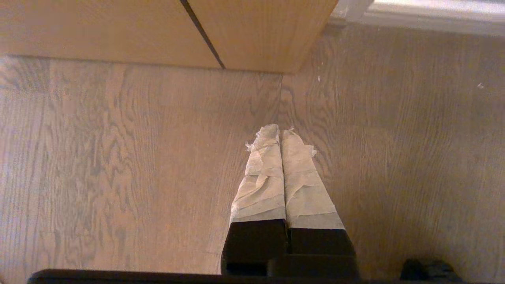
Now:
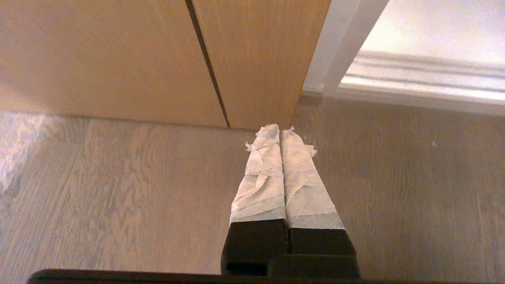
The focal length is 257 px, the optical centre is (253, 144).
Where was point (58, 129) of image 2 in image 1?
[12, 74]
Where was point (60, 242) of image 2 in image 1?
[49, 203]
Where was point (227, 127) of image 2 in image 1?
[221, 68]
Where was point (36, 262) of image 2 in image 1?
[30, 222]
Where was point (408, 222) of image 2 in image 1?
[430, 177]
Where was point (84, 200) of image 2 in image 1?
[65, 159]
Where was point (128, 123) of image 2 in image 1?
[98, 64]
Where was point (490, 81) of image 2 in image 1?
out of view
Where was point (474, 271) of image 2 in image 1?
[492, 226]
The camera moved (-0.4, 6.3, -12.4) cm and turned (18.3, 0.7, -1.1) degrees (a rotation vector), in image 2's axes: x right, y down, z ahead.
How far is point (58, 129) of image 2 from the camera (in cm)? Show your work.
In image 1: (12, 74)
Lens distortion: small
With the camera's turn undone = (12, 74) rotated by (-18.3, -0.7, 1.1) degrees = (16, 153)
Parallax in x = 16 − 58 = -42 px
Pixels from centre = 16 − 253 = -237 px
Depth = (focal length × move right − pixels from centre × move ahead) ÷ parallax = (257 × (-0.4) − (-237) × (-12.4)) ÷ (-42) = (-102.8 − 2938.8) ÷ (-42) = -3041.6 ÷ (-42) = 72.4 cm
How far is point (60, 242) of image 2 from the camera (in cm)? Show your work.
In image 1: (49, 203)
Lens distortion: small
With the camera's turn undone = (49, 203) rotated by (-18.3, -0.7, 1.1) degrees = (13, 296)
Parallax in y = 296 − 242 = 54 px
Pixels from centre = 296 − 144 = 152 px
Depth = (focal length × move down − pixels from centre × move ahead) ÷ parallax = (257 × 6.3 − 152 × (-12.4)) ÷ 54 = (1619.1 − (-1884.8)) ÷ 54 = 3503.9 ÷ 54 = 64.9 cm
